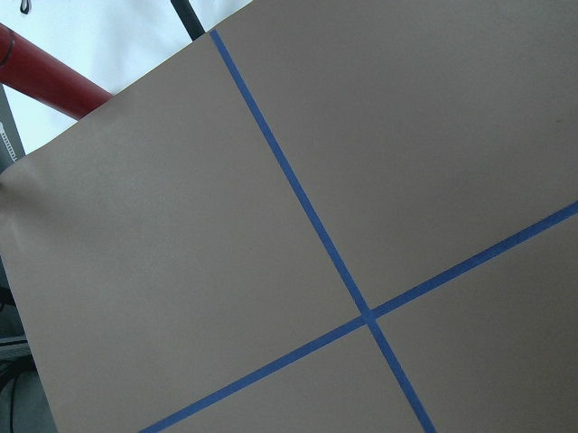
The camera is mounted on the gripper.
Measured from the camera, pixel 55,334 is 52.6 centimeters away.
Looking at pixel 554,258 and pixel 311,67, the camera sits closer to pixel 554,258.
In camera coordinates, pixel 432,77 has a depth of 45.3 centimeters.
